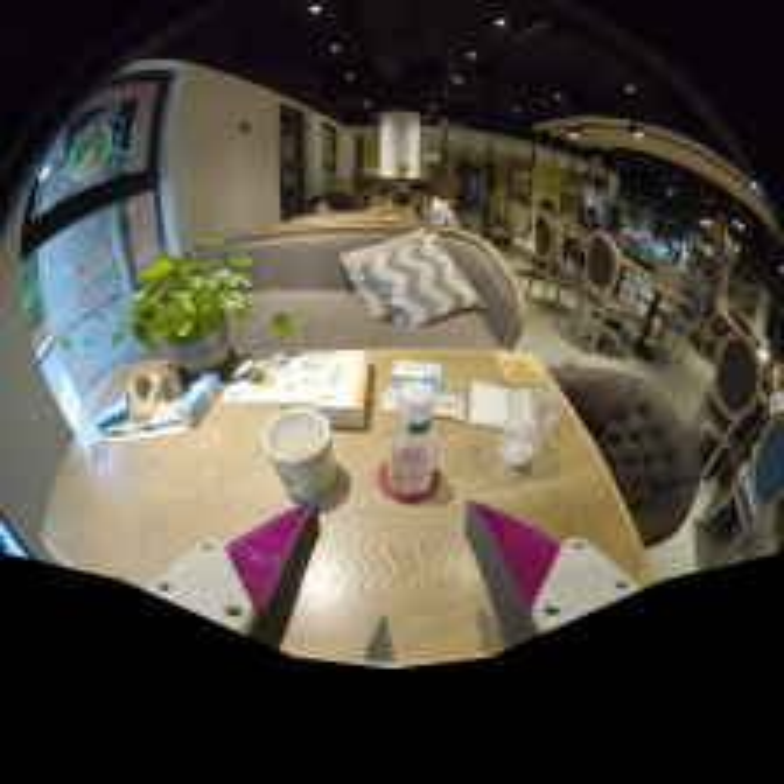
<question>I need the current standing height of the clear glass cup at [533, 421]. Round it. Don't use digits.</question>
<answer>eleven centimetres</answer>
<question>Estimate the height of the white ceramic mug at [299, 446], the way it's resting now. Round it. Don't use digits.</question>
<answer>ten centimetres</answer>
